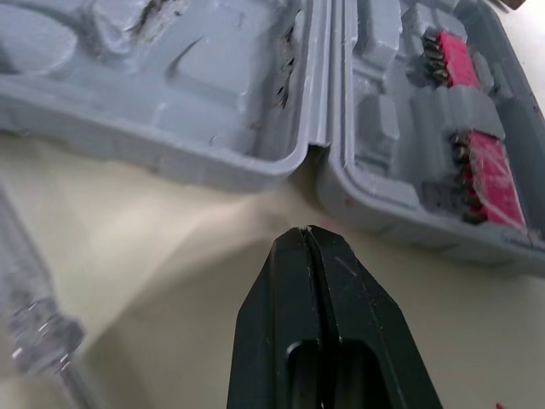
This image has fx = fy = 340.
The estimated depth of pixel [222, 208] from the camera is 10.3 centimetres.
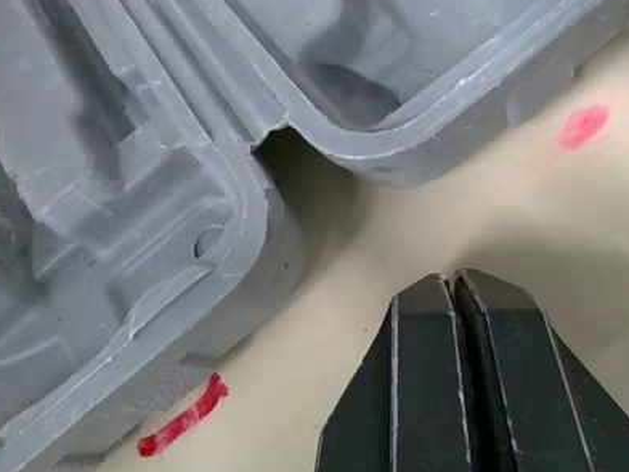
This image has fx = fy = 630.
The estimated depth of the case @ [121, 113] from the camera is 12.9 centimetres.
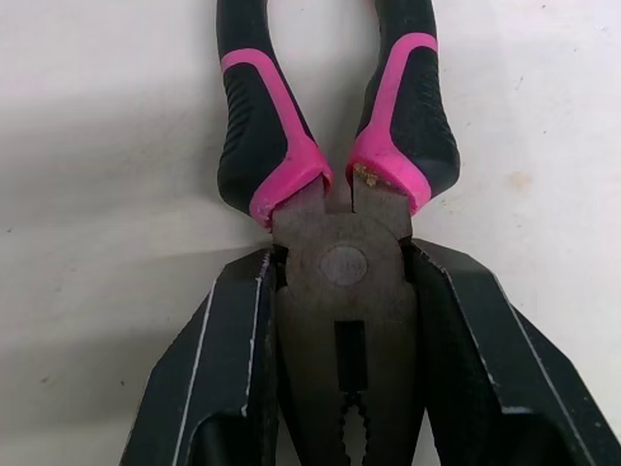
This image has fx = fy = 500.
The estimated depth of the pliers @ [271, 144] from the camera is 9.6 centimetres.
